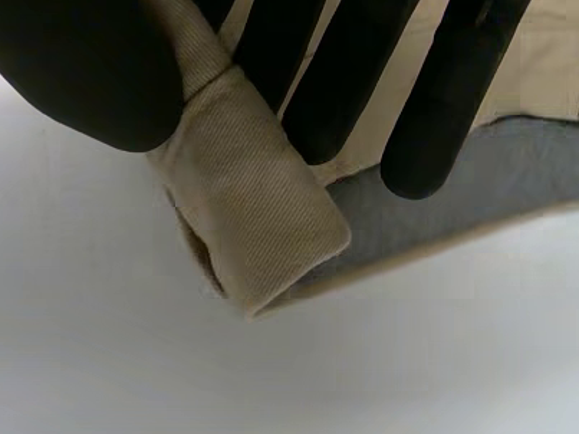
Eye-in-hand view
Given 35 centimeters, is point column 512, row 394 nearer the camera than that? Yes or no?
Yes.

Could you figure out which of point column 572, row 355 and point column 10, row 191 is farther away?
Point column 572, row 355.

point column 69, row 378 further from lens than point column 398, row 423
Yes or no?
No.

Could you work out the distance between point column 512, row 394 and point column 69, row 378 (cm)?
16.4 centimeters.

